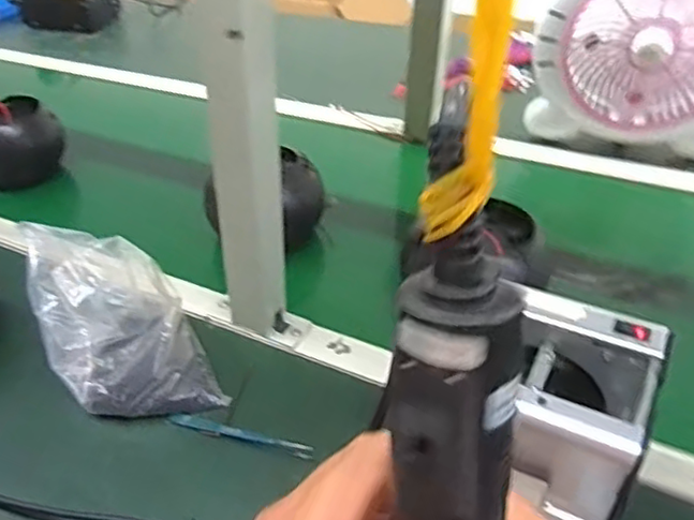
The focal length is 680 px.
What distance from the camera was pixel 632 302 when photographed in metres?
1.07

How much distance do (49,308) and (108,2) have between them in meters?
1.09

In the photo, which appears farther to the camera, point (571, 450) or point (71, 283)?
point (71, 283)

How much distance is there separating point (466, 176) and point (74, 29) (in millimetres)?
1482

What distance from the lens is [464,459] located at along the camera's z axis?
0.18 m

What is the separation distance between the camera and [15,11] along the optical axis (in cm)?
148.9

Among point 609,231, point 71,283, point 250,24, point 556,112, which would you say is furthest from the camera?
point 609,231

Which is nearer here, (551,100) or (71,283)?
(71,283)

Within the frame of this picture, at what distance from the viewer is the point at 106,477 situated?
0.53 m

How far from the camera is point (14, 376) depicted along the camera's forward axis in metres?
0.62

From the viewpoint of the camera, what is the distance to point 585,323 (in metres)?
0.46

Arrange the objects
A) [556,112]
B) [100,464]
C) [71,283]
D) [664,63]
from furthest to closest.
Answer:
[556,112], [664,63], [71,283], [100,464]

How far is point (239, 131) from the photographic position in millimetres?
520

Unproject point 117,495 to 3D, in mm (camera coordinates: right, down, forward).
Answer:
(-183, 188, 510)

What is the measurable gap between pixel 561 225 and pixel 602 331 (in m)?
0.64

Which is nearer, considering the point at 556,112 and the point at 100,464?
the point at 100,464

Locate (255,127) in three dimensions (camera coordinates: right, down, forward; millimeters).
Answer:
(-72, -101, 517)

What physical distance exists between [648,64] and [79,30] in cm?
108.1

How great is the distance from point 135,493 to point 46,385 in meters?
0.17

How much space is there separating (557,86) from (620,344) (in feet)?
1.83

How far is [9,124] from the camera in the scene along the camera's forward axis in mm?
851

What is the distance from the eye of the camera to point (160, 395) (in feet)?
1.83

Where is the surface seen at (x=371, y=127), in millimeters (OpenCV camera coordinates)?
(29, -192, 1010)
